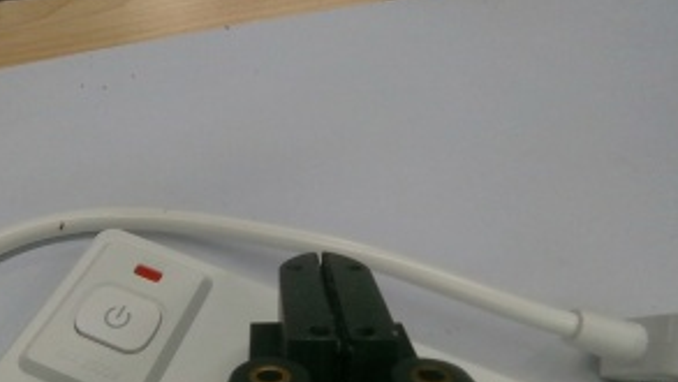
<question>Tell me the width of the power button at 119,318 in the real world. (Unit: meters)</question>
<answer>0.018 m</answer>
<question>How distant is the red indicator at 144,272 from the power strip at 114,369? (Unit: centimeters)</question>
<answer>2.5 cm</answer>
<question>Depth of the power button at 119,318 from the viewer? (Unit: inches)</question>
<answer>4.4 in</answer>
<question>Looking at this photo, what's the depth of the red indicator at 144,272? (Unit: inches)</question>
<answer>4.8 in</answer>
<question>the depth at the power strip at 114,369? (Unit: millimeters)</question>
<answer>106 mm</answer>
